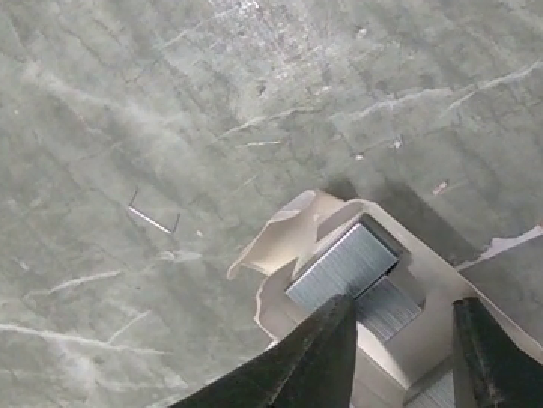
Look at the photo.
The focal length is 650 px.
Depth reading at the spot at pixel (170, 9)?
151 mm, roughly.
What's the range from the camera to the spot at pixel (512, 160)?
It's 133 mm away.
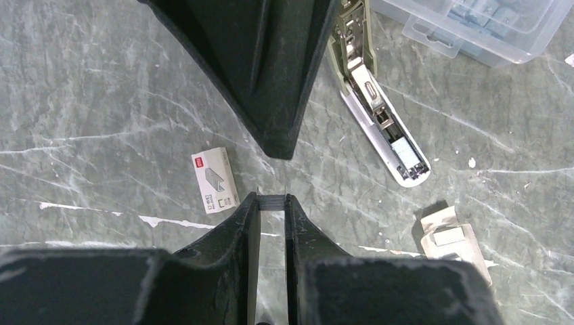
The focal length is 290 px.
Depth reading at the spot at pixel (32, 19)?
287 mm, roughly.
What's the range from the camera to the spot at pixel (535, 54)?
It's 194 mm away.
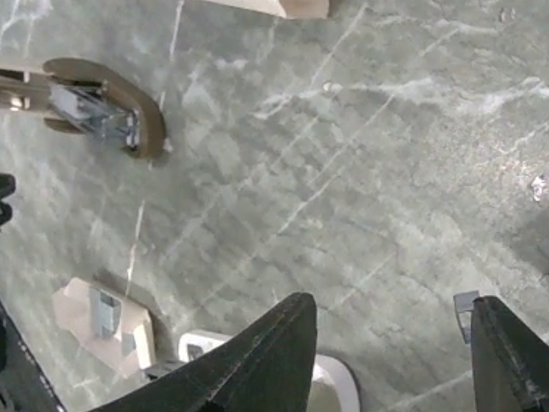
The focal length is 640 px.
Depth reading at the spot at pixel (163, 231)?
308 mm, roughly.
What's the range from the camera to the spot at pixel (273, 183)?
It's 236 mm away.
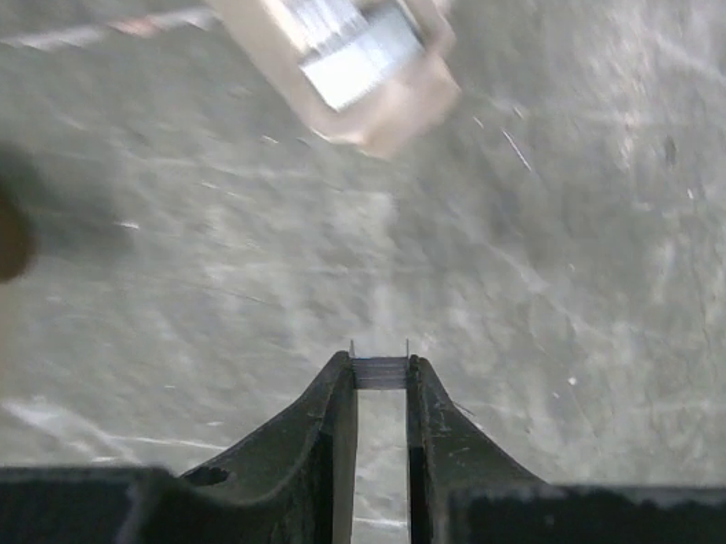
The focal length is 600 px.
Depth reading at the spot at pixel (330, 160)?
161 mm, roughly.
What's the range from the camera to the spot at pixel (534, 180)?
It's 160 mm away.
